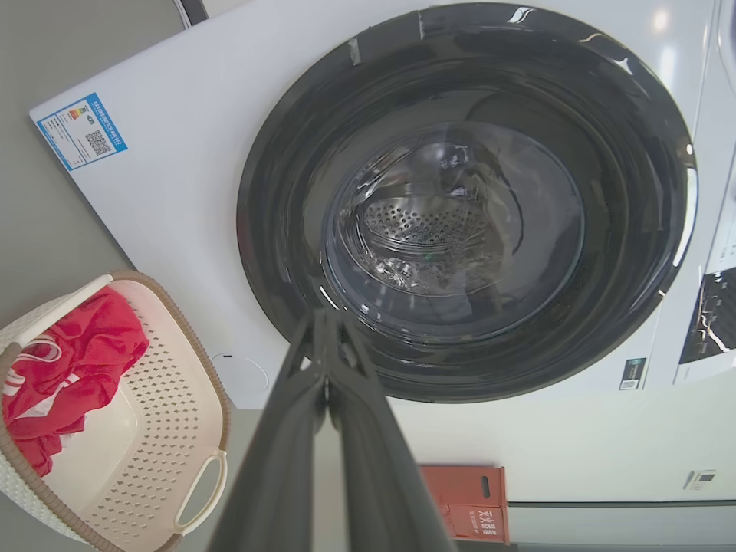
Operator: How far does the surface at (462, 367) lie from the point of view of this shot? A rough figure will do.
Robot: Looks like 21 inches.
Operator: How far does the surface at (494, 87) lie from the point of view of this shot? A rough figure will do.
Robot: Looks like 13 inches.
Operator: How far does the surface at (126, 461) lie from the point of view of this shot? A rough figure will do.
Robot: Looks like 19 inches.
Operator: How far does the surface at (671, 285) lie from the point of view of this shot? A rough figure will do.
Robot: Looks like 17 inches.
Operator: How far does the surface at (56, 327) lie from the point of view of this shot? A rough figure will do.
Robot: Looks like 13 inches.
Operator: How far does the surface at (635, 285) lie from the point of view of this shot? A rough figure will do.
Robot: Looks like 17 inches.
